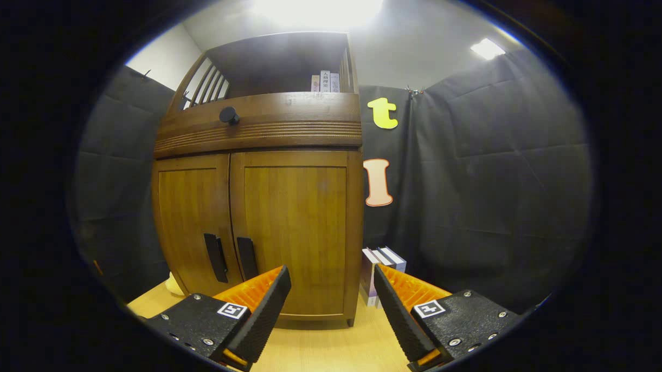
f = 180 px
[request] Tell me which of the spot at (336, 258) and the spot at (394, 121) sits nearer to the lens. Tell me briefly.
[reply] Closer: the spot at (336, 258)
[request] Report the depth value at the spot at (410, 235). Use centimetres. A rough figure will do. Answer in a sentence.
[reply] Its depth is about 85 cm.
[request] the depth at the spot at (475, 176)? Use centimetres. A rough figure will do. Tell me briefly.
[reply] 55 cm.
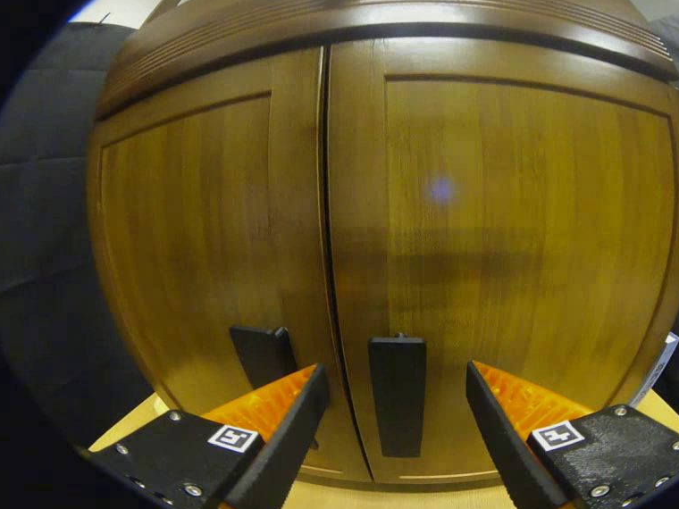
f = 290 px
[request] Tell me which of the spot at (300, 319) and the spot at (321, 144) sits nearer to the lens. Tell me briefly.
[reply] Closer: the spot at (321, 144)
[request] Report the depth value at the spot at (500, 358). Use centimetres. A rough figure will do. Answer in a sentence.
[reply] Its depth is about 16 cm.
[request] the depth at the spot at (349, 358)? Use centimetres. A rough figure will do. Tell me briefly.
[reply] 19 cm.
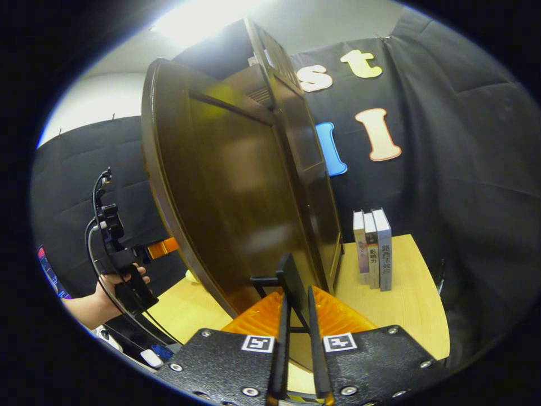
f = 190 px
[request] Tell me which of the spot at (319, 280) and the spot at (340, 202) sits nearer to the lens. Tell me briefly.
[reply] Closer: the spot at (319, 280)
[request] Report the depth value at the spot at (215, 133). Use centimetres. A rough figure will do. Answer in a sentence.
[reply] Its depth is about 13 cm.
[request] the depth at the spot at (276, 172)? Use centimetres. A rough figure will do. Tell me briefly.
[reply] 26 cm.
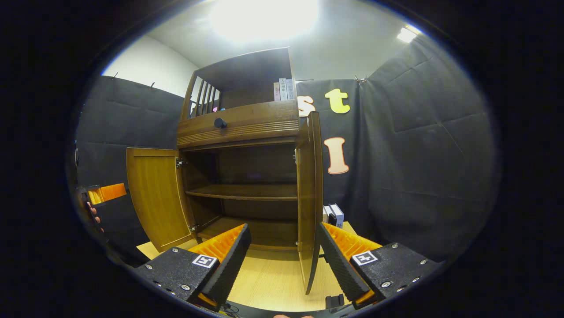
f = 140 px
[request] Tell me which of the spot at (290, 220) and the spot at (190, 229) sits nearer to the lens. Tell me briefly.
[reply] Closer: the spot at (190, 229)
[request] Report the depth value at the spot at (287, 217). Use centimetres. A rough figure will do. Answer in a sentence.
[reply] Its depth is about 79 cm.
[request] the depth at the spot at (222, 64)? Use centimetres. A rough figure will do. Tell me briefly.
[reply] 54 cm.
